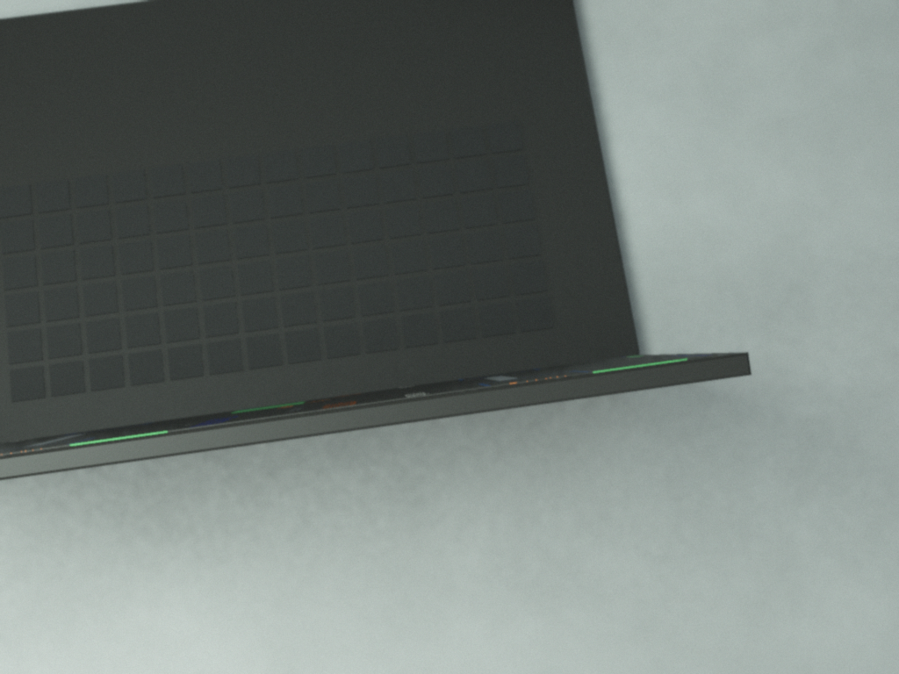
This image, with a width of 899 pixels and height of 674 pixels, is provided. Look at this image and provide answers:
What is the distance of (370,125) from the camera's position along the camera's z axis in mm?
751

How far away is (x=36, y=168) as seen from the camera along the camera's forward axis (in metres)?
0.742

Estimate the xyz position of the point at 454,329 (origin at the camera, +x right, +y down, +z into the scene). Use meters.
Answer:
(0.002, -0.004, 0.720)

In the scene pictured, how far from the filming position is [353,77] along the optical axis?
2.488 ft

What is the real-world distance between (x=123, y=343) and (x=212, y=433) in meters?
0.233

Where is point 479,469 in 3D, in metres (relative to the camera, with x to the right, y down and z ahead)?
(0.015, 0.064, 0.713)

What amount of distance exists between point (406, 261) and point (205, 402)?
0.120 meters

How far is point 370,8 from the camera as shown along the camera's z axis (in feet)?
2.525

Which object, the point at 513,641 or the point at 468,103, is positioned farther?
the point at 468,103

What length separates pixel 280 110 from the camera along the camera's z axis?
75.3cm

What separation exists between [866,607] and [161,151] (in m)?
0.410

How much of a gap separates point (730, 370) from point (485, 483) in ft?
0.741

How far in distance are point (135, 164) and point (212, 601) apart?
222mm

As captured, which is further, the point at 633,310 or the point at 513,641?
the point at 633,310

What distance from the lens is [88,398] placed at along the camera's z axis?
0.709 meters

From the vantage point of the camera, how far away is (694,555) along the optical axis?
0.702 m

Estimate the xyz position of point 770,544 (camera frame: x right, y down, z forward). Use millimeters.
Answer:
(153, 99, 704)

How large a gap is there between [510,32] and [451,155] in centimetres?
7.6

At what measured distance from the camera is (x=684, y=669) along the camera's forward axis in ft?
2.255

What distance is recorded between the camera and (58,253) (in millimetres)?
729
